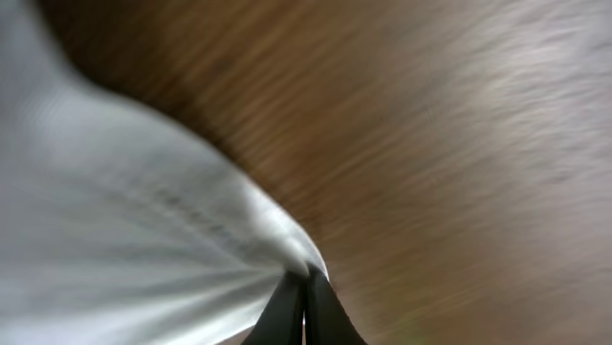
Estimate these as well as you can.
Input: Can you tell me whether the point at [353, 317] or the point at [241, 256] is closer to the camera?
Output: the point at [241, 256]
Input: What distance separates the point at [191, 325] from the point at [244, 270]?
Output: 3.6 centimetres
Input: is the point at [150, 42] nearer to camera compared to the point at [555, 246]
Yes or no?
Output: yes
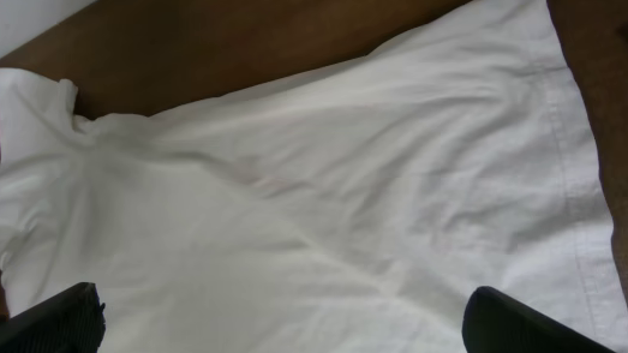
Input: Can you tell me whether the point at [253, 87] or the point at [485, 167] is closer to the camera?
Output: the point at [485, 167]
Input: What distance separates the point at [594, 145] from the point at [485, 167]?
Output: 6.6 centimetres
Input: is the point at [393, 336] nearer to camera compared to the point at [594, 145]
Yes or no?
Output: no
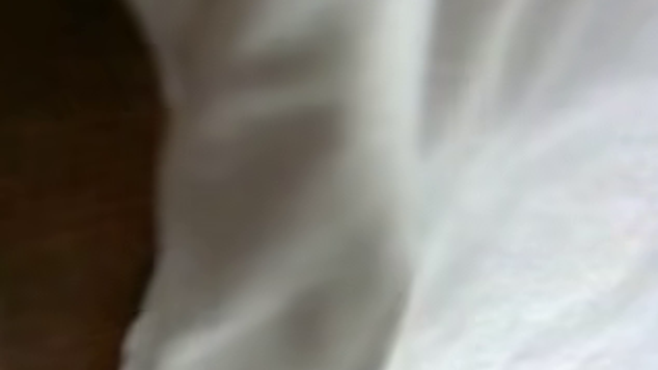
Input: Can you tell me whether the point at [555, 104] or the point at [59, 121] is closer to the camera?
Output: the point at [59, 121]
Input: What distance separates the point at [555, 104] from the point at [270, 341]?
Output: 7.9 centimetres
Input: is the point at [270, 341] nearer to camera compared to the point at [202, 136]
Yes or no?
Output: no
